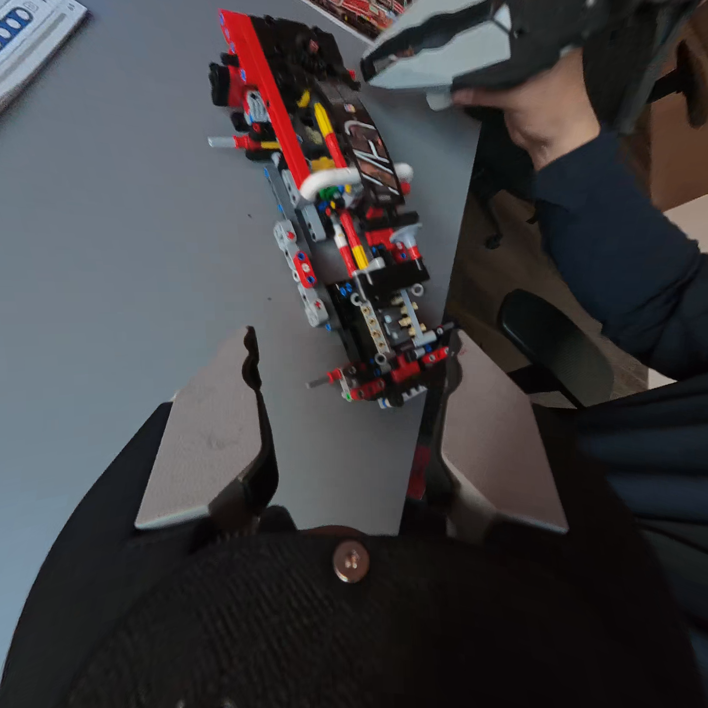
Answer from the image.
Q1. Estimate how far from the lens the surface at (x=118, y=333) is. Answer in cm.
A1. 15.8 cm

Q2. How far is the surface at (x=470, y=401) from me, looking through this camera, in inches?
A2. 3.5 in

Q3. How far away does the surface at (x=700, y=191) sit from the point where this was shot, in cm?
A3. 239.5 cm

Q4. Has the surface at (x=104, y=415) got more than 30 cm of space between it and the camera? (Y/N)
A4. N

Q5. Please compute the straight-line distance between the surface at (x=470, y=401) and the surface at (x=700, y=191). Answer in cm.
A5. 383.0 cm

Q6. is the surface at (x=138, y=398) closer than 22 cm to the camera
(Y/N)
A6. Y

